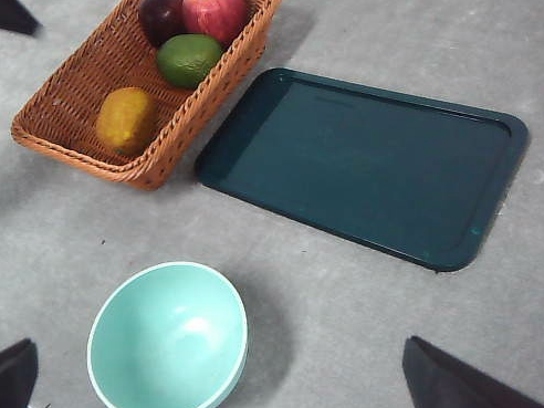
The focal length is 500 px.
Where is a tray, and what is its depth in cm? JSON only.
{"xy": [362, 164], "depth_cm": 45.0}
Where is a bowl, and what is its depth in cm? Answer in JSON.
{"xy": [167, 342], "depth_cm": 41.1}
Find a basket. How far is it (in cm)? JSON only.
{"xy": [69, 93], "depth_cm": 56.2}
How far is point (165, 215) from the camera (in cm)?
48.7
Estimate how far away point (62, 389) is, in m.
0.419
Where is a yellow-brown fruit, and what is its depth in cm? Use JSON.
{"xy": [127, 119], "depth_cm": 50.2}
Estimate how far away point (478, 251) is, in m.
0.381
